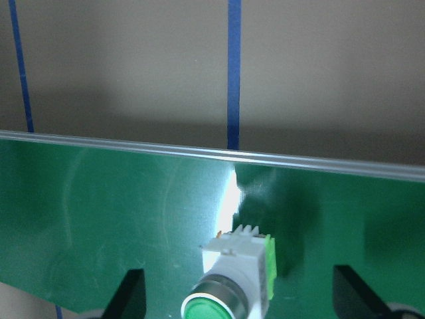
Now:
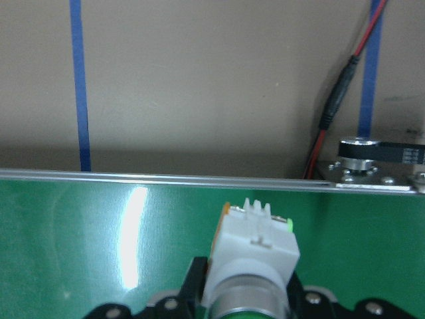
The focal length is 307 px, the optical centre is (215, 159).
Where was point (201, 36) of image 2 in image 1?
out of view
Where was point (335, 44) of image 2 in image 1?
out of view
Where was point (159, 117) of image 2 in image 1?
[328, 86]
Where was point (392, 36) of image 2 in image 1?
out of view
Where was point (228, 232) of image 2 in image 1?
moved
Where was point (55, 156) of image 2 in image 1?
[200, 130]
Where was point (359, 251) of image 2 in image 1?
out of view
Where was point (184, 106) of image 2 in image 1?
[364, 71]
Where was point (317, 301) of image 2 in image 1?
on the gripper
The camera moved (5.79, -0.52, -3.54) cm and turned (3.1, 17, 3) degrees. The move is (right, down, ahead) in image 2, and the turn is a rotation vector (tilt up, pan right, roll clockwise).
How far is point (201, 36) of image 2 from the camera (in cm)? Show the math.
Same point in image 1: out of view, so can't triangulate
Depth by eye ≈ 24.7 cm
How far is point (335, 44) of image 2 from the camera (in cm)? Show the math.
Same point in image 1: out of view, so can't triangulate
Depth by eye ≈ 23.8 cm
